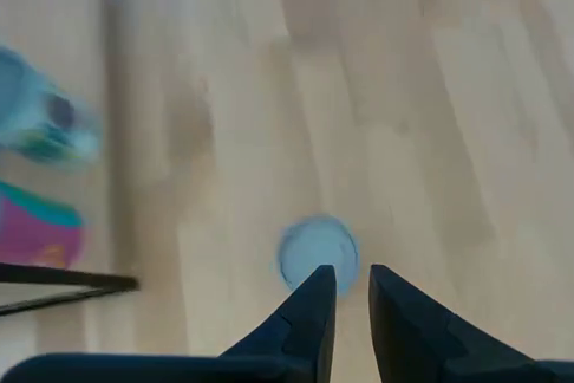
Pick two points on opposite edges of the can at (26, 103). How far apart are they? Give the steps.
True span ≈ 5.7 cm
Edges: (5, 145), (42, 75)
Span in the image = √((42 - 5)² + (145 - 75)²) = 79 px
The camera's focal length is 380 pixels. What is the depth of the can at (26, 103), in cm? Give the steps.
Depth = focal length × true span / span in the image = 380 × 5.7 / 79 = 27.4 cm
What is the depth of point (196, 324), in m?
0.338
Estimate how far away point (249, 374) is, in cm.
3.5
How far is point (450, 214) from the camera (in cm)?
34.4
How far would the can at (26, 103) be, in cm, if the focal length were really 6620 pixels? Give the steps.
Depth = focal length × true span / span in the image = 6620 × 5.7 / 79 = 477.6 cm
